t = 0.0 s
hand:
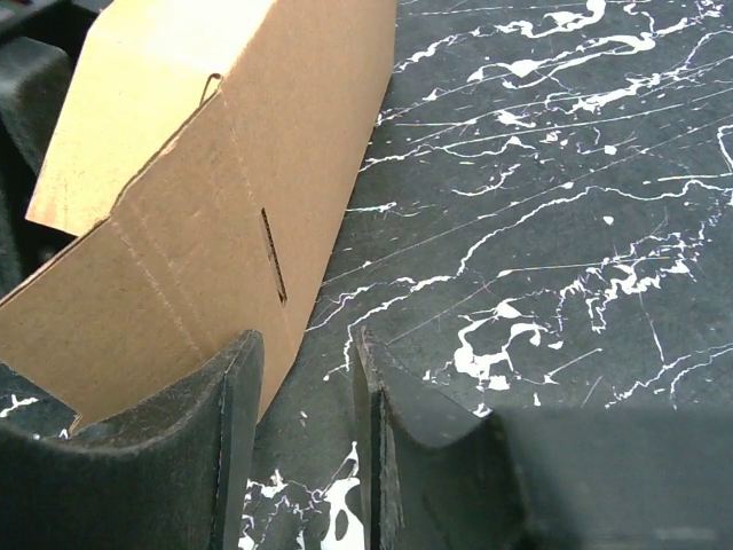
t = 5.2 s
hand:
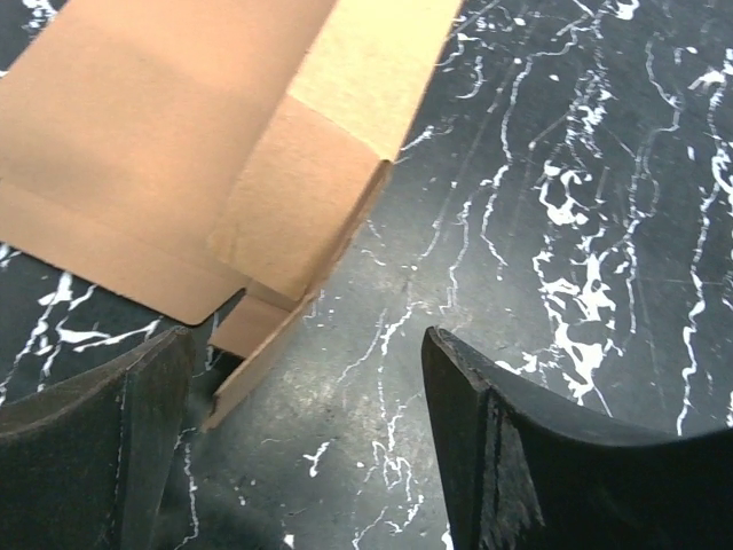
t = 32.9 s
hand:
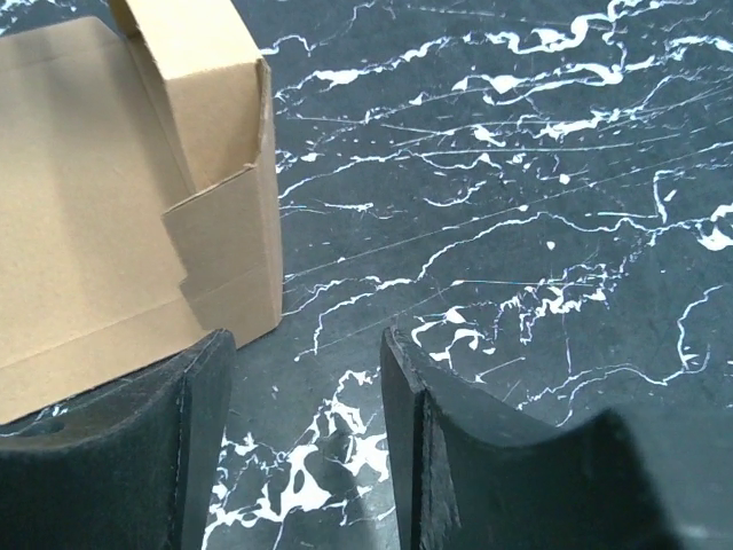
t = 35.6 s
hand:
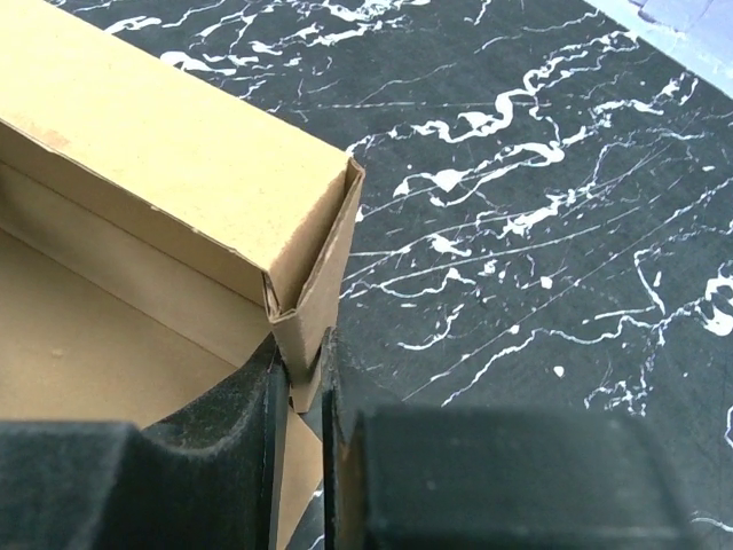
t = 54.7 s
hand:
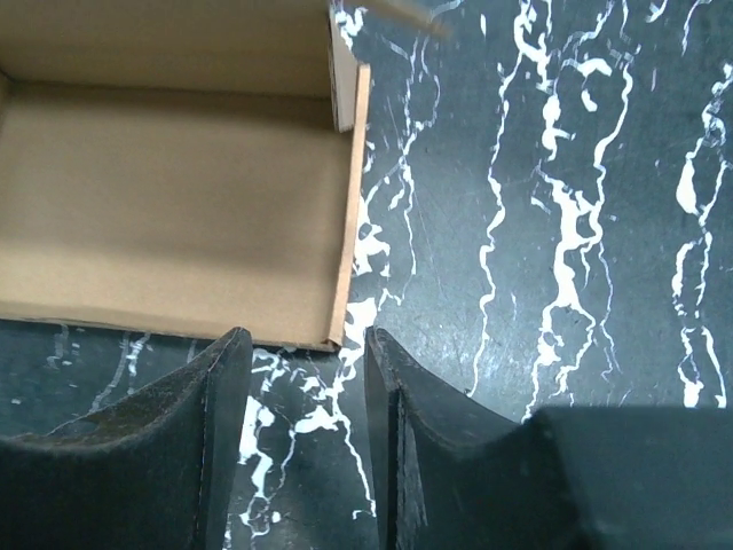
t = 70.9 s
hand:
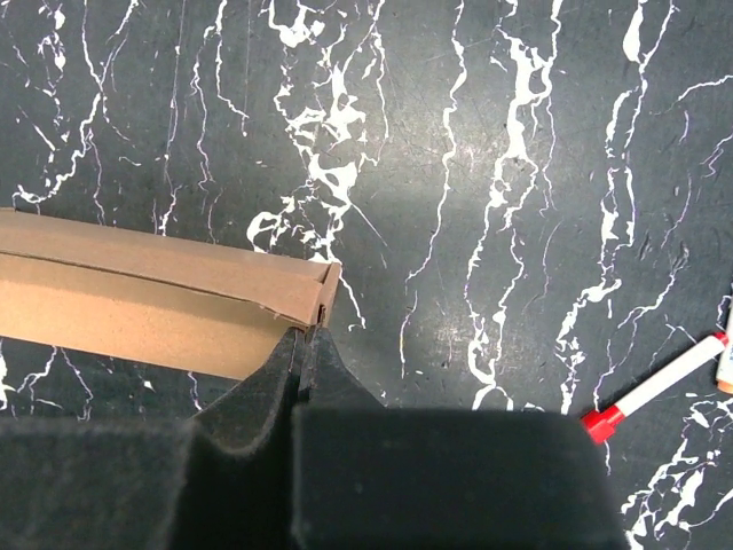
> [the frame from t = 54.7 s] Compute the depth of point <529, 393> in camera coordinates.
23.0 cm.
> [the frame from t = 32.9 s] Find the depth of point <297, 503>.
Around 21.5 cm.
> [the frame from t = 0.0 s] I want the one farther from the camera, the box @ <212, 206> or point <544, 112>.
That would be point <544, 112>.
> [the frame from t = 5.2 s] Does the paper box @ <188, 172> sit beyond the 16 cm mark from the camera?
yes
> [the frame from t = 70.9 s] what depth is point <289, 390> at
Somewhere near 9.3 cm.
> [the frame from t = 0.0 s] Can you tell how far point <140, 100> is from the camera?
The camera is 9.6 cm from point <140, 100>.
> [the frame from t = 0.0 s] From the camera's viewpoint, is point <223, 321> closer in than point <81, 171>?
no
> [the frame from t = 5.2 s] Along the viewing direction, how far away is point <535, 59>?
That's 33.9 cm.
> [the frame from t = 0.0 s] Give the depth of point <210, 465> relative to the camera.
Around 8.5 cm.
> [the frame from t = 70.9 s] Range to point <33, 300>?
15.5 cm or so.
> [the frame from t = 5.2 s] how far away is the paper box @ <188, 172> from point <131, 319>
8.1 cm
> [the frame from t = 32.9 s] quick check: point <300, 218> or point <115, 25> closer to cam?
The nearer one is point <300, 218>.
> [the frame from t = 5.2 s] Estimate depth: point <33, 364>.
I'd estimate 20.3 cm.
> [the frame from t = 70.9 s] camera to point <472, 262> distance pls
29.4 cm.
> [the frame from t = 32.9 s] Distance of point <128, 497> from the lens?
Around 6.5 cm.
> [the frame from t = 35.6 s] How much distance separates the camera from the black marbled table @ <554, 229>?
It's roughly 28.3 cm from the lens.
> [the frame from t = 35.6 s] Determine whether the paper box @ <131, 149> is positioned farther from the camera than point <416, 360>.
no
